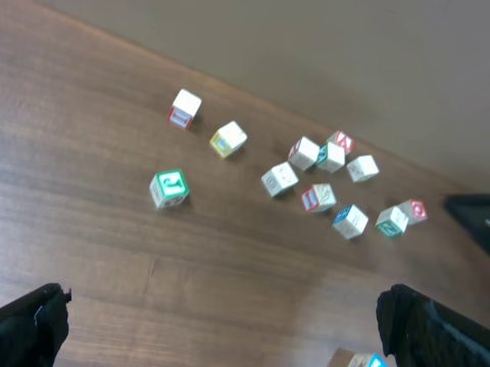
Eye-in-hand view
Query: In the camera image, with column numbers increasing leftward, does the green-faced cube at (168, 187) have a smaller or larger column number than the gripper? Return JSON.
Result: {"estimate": "larger"}
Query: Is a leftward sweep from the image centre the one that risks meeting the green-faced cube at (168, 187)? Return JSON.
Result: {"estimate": "yes"}
